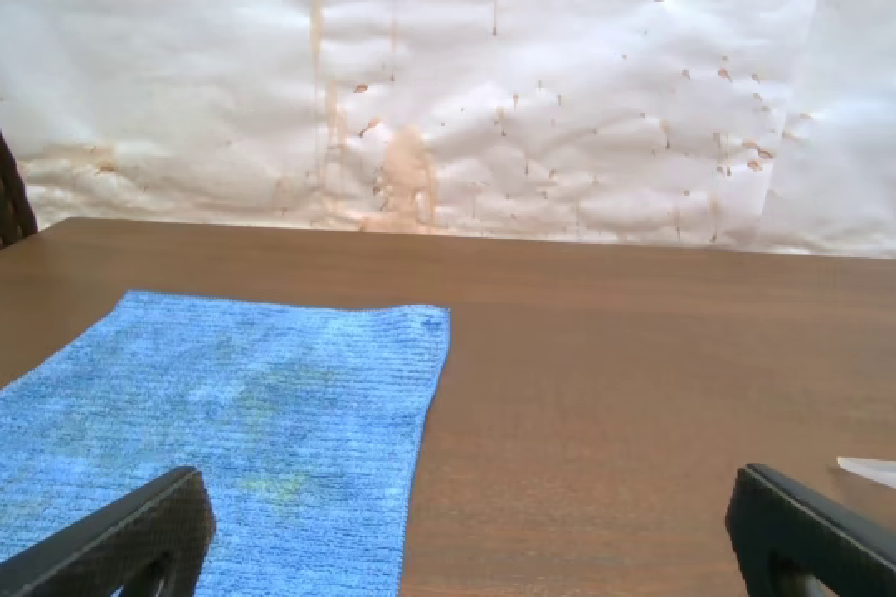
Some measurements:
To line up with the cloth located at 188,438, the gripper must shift left.
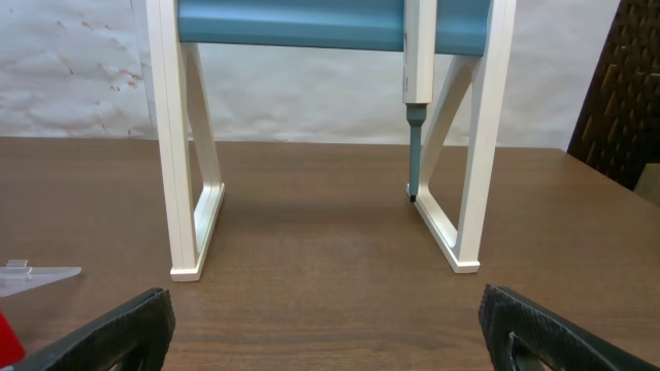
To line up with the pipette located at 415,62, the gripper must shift right.
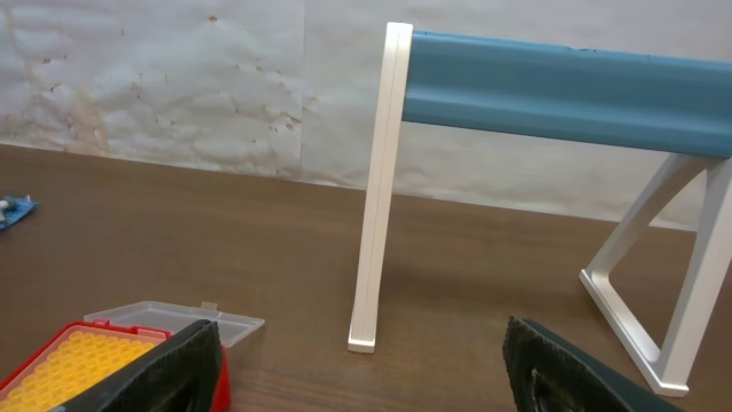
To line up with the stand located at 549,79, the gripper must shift right.
